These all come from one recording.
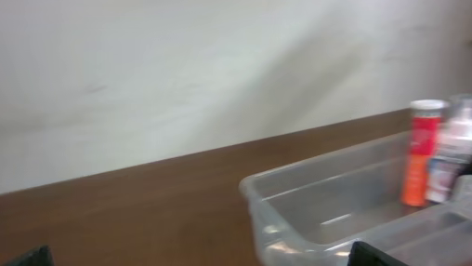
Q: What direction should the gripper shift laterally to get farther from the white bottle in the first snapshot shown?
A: Left.
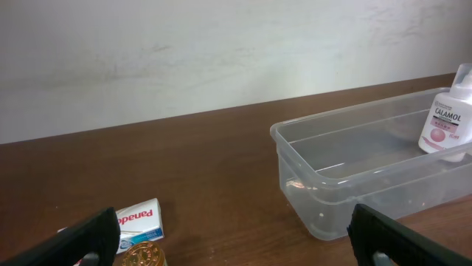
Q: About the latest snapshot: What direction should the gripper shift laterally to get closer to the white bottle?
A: Right.
